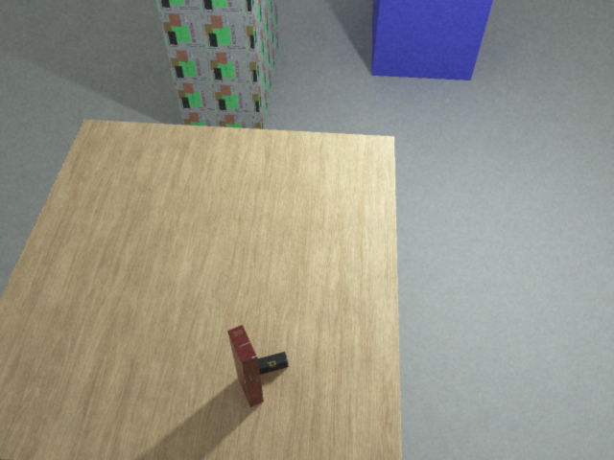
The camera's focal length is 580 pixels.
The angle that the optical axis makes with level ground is 52°.
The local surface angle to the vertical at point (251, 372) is 0°.
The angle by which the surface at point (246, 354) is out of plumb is 89°.
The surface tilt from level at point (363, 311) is 0°.
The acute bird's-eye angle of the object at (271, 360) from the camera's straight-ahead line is 73°.
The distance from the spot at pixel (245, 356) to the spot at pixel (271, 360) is 16 cm.
